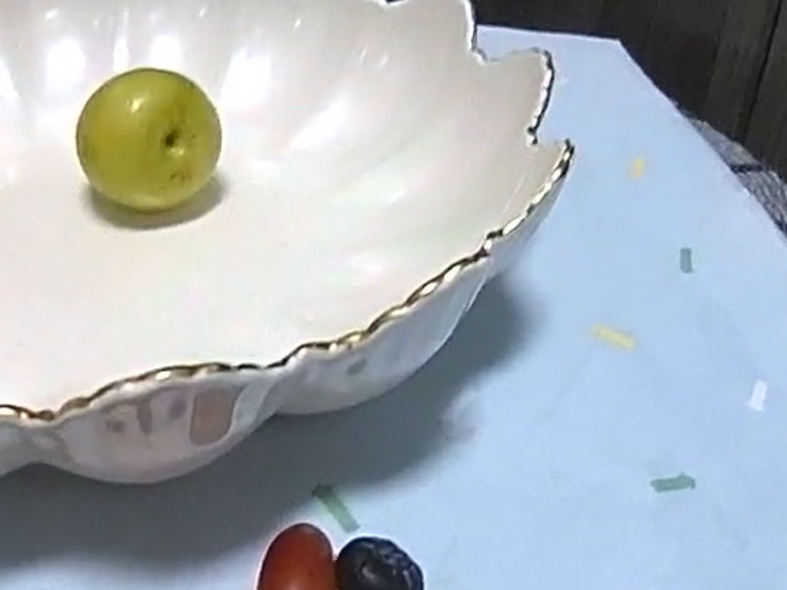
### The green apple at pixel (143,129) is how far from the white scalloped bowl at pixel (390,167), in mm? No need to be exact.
Approx. 87 mm

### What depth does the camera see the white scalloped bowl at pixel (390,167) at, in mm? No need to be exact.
Approx. 300 mm

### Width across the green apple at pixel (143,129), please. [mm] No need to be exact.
Approx. 47 mm

